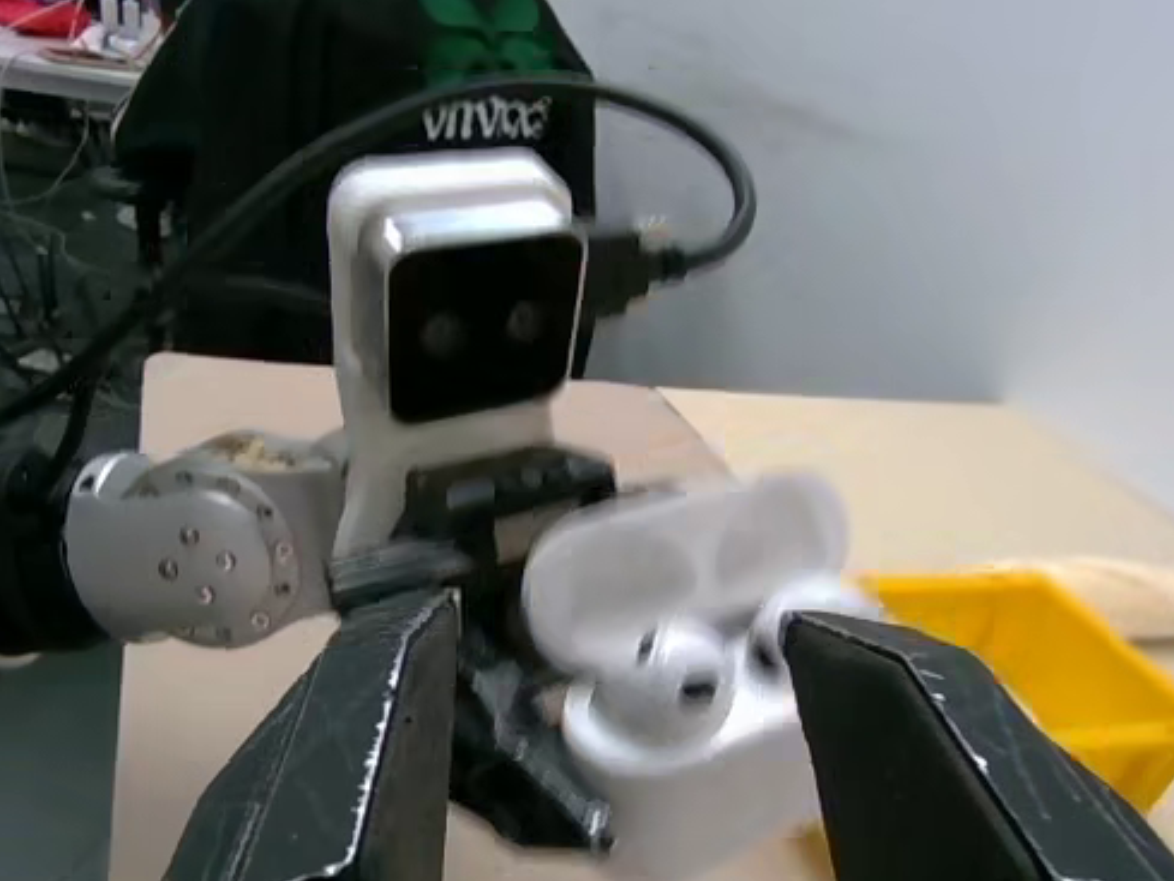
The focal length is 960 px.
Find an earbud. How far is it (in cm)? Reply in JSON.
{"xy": [663, 694], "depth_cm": 12.4}
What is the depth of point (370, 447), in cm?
20.1
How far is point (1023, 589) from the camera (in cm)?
44.6
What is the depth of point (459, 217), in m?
0.174
